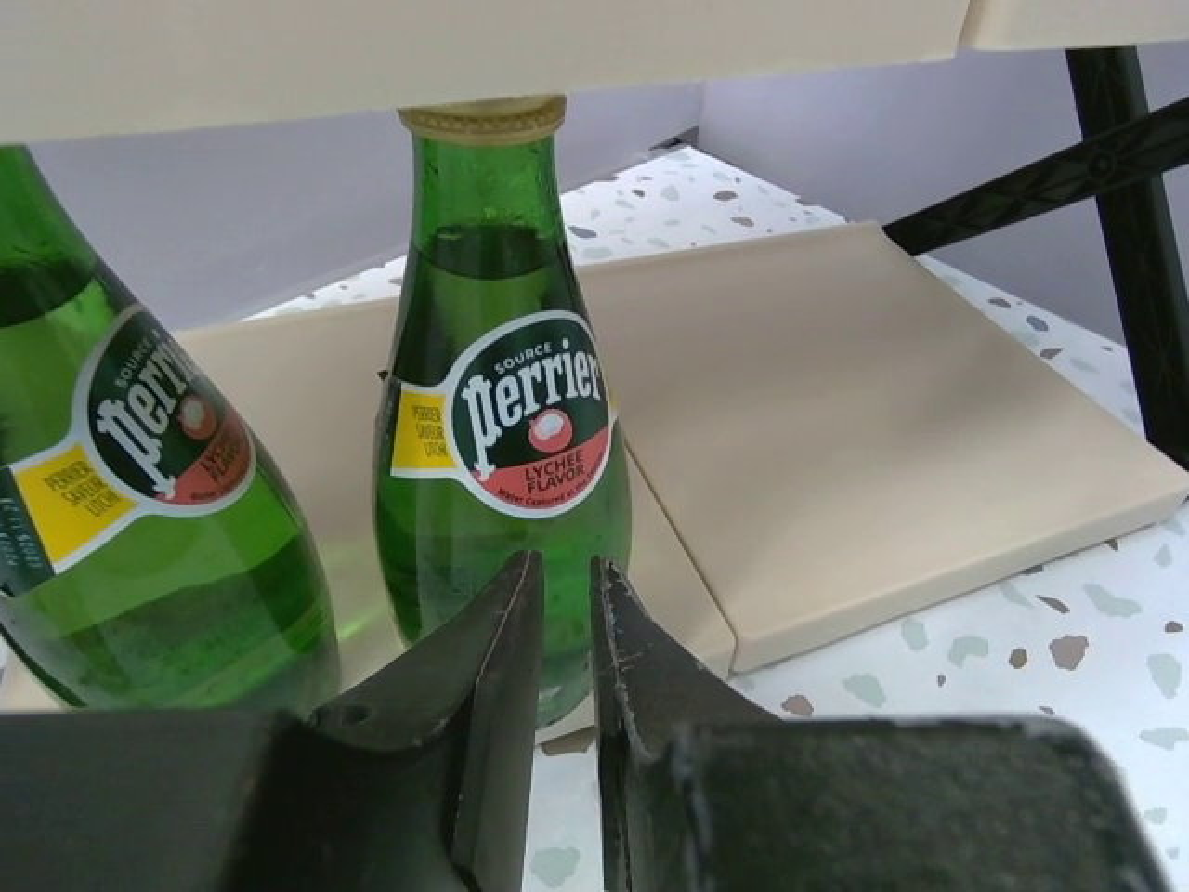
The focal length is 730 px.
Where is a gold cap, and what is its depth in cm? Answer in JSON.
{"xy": [526, 119], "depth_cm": 11.5}
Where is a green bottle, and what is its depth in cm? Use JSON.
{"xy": [502, 459], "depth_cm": 14.8}
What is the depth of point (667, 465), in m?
0.309
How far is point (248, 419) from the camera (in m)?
0.317
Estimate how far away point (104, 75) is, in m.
0.077
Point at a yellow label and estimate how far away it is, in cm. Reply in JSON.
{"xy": [71, 506], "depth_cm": 13.2}
